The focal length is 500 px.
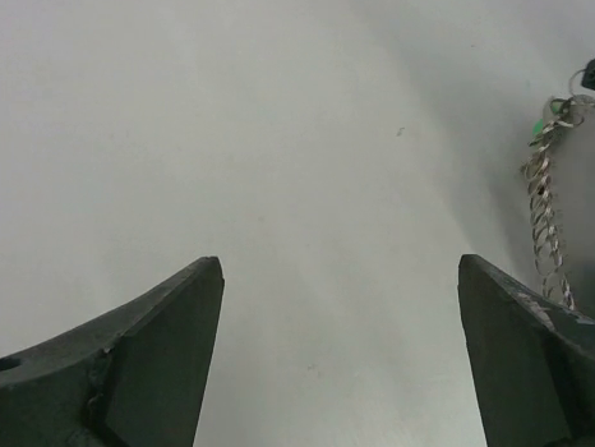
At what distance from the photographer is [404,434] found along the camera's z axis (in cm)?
26.3

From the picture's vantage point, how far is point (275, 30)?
14.76 inches

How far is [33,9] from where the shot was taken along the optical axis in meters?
0.344

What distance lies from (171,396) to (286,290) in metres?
0.179

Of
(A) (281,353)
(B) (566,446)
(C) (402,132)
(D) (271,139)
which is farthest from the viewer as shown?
(C) (402,132)

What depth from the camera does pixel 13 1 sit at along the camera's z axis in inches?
13.53

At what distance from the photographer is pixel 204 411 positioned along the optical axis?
254 mm

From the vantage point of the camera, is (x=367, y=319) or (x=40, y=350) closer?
(x=40, y=350)

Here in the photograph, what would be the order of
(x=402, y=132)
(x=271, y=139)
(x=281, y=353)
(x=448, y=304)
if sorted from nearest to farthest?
(x=281, y=353) → (x=448, y=304) → (x=271, y=139) → (x=402, y=132)

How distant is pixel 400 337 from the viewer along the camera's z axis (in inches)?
11.24

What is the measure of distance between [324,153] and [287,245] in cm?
7.2

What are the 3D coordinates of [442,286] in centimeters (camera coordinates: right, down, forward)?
(9.0, 3.9, 30.4)

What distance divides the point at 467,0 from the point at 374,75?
0.148m

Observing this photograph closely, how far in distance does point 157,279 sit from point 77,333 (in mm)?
186

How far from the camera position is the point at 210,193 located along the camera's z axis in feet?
1.005

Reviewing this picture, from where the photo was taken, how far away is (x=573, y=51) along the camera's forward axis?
0.431 meters

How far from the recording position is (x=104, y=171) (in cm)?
30.1

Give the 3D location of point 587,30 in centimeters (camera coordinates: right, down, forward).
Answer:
(28.3, -18.9, 45.0)

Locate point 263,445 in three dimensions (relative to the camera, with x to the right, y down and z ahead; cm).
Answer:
(-1.6, 10.9, 25.1)

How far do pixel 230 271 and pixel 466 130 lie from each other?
20.6cm

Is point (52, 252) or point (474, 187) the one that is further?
point (474, 187)

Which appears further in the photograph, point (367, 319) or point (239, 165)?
point (239, 165)

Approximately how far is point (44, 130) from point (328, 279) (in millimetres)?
190
